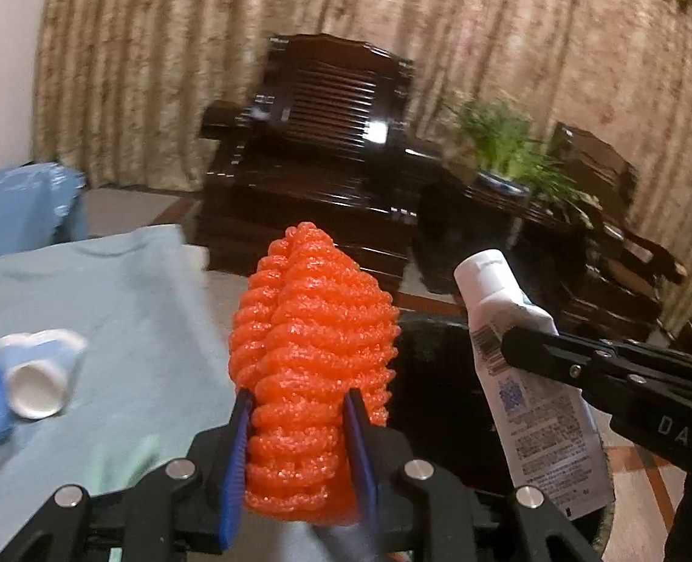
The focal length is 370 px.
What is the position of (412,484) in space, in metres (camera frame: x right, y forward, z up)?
(0.016, 0.071, -0.043)

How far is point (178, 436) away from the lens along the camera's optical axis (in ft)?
0.793

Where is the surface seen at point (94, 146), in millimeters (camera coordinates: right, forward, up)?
(-1497, 1800, 868)

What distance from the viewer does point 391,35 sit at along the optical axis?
1646mm

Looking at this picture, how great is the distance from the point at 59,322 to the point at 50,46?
8.009ft

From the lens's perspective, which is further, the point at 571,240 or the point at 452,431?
the point at 571,240

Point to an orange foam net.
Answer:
[315, 362]

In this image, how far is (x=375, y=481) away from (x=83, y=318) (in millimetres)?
365

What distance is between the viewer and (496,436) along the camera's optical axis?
417 mm

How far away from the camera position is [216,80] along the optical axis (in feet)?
5.785

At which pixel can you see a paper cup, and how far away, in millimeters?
[44, 376], 204 millimeters

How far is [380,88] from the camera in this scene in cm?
164.2

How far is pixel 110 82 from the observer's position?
5.356ft

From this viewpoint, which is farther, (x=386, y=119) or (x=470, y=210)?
(x=386, y=119)

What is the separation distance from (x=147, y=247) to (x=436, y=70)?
1847 mm

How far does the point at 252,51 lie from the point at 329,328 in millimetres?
2019

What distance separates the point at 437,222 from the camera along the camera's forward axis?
1.678 m

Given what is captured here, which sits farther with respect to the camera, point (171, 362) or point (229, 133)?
point (229, 133)

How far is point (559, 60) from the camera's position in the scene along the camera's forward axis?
1617 millimetres
